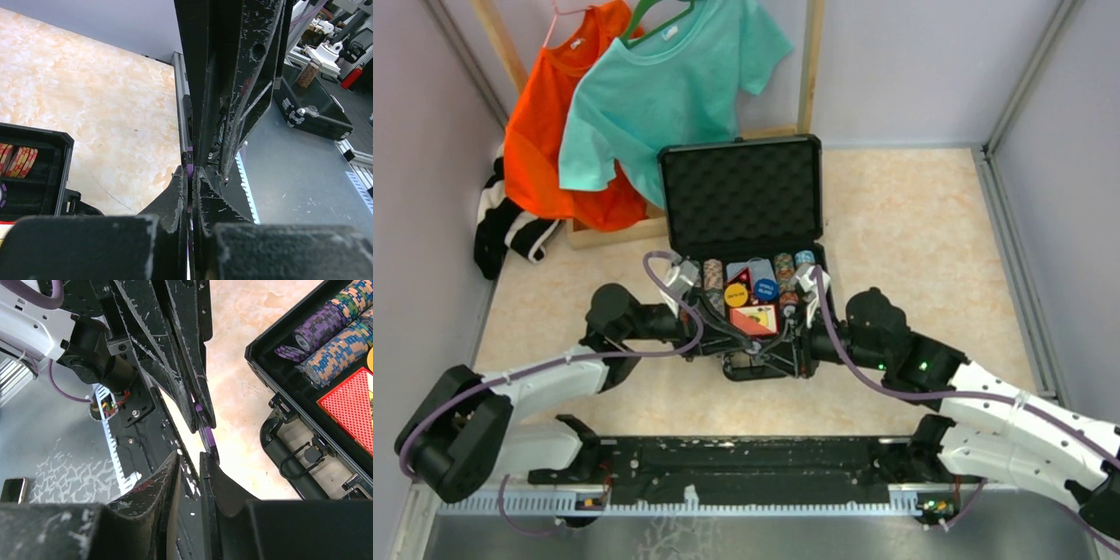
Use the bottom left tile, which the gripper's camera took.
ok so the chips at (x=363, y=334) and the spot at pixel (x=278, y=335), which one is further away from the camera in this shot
the spot at pixel (x=278, y=335)
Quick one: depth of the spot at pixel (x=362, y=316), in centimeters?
28.3cm
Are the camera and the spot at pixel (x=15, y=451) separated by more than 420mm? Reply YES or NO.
YES
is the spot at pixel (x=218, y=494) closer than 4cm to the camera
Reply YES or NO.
NO
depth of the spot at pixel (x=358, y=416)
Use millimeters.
262mm
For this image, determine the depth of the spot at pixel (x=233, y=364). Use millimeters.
401mm
